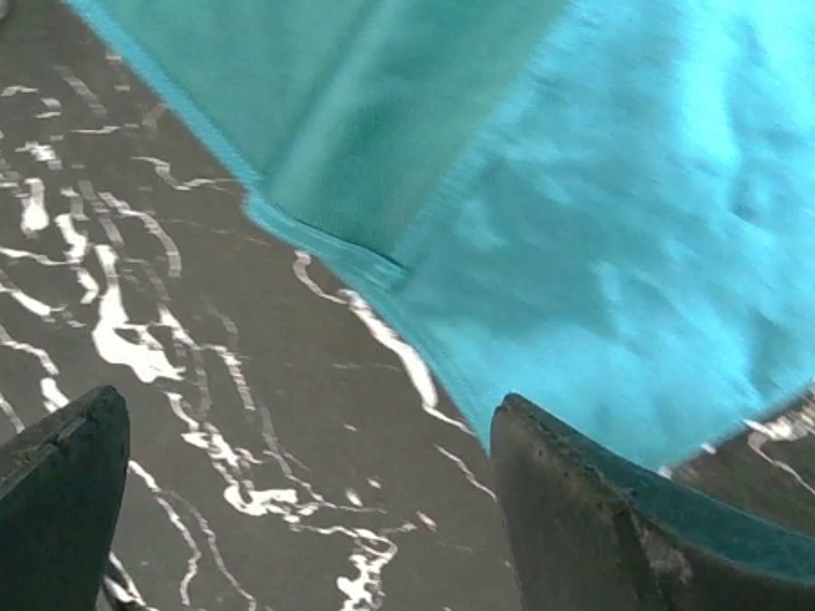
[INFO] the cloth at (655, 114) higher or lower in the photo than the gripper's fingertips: higher
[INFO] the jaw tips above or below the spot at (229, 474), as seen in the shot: above
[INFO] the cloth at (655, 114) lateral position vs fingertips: 9.2 centimetres right
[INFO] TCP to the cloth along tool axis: 9.0 centimetres
